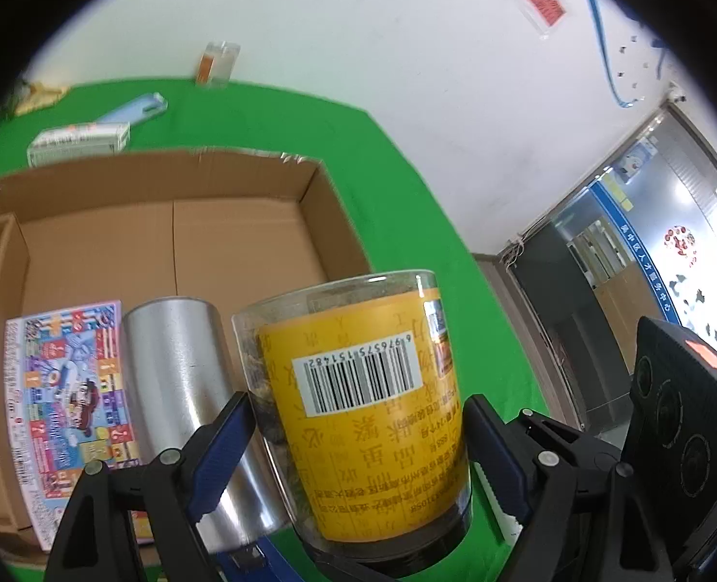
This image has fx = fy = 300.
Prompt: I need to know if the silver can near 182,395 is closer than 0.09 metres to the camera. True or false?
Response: False

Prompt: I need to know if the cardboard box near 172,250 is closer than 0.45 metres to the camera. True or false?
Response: True

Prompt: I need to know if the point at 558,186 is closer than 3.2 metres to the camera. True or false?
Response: True

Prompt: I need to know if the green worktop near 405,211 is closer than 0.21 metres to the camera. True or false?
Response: False

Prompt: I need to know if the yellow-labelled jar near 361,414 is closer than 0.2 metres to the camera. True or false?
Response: True

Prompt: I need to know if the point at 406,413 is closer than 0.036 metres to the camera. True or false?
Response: False

